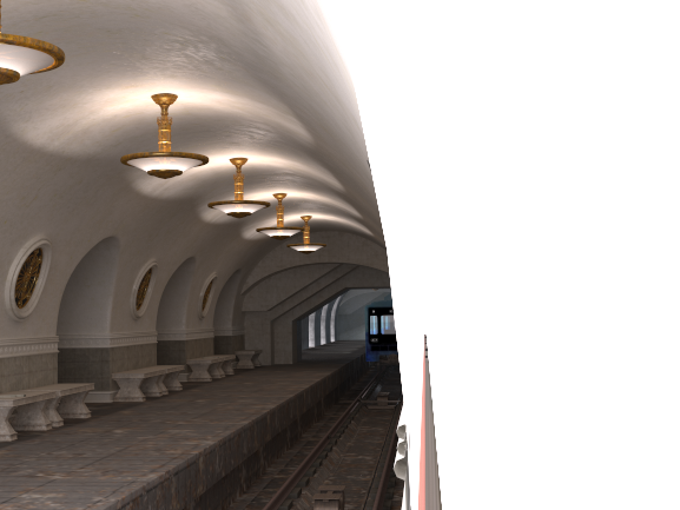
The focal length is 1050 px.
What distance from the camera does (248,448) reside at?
14479 mm

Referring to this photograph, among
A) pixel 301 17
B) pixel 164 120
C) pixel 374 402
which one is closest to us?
pixel 301 17

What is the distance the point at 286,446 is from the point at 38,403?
22.1 ft

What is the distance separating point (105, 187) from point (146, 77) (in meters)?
4.48

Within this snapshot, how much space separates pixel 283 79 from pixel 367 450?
1289cm

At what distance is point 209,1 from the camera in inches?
282

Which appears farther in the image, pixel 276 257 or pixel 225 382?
pixel 276 257

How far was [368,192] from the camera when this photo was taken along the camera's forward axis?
12.8 m

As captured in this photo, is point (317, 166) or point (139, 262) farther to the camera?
point (139, 262)

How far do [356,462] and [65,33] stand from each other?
11484 mm

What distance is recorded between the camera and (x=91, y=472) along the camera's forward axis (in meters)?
9.85

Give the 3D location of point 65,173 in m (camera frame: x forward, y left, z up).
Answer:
(13.46, 3.58, 1.06)

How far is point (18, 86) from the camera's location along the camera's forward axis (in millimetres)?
10195

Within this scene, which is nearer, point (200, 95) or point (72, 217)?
point (200, 95)

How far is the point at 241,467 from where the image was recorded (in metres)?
14.7

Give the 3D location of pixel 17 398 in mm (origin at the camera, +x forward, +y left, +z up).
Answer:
(12718, 3983, -1775)

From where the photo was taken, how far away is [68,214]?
14739 mm

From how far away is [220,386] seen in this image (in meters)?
22.4

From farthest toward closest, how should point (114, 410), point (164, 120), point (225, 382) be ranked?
point (225, 382) → point (114, 410) → point (164, 120)

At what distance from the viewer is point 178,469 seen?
10393 mm

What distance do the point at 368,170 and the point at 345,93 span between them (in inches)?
146

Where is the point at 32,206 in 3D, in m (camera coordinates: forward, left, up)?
(13.39, 4.00, 0.63)

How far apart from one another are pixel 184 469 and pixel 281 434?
8.31 meters
